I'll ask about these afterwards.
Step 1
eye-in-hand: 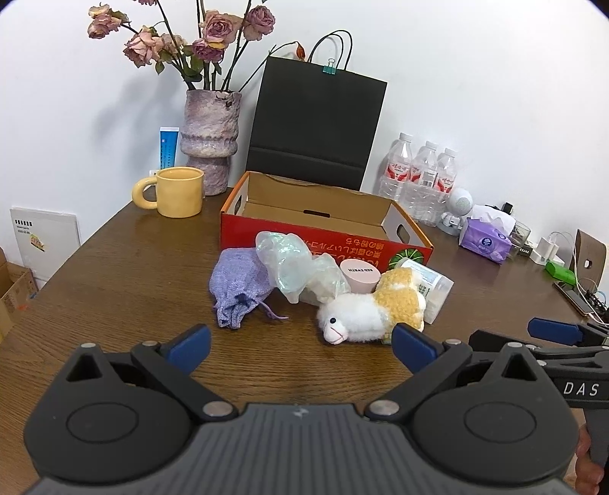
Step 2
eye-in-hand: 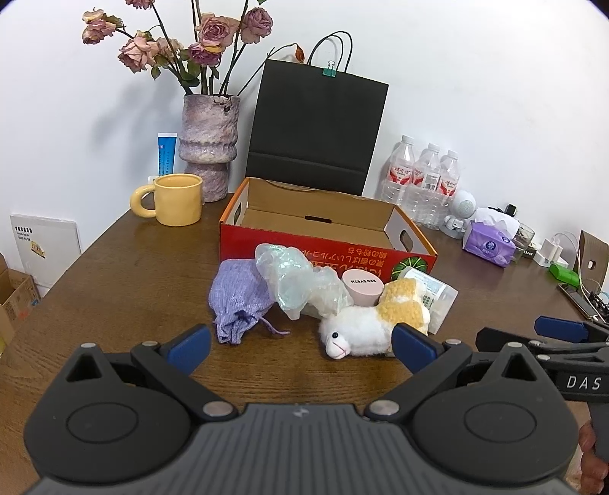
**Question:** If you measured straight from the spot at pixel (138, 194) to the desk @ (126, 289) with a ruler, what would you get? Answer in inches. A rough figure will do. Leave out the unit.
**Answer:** 8

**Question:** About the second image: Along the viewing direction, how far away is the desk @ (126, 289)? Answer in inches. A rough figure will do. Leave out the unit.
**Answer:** 13

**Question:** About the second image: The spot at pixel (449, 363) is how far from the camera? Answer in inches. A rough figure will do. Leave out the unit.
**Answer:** 3

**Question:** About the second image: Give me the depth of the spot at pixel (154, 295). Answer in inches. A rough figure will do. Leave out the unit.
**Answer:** 13

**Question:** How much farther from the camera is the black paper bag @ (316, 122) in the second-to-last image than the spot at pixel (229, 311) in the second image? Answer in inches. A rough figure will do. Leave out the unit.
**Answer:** 11

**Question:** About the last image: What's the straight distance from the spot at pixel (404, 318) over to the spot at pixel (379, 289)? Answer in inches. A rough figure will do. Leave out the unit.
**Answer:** 3

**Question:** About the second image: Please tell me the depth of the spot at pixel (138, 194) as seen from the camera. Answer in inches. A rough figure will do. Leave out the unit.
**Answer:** 18

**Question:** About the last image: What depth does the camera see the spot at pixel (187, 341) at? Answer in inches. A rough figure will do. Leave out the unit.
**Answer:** 4

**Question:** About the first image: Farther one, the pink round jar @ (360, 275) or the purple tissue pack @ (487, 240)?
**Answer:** purple tissue pack

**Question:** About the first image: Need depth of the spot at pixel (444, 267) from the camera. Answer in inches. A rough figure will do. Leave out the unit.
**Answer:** 21

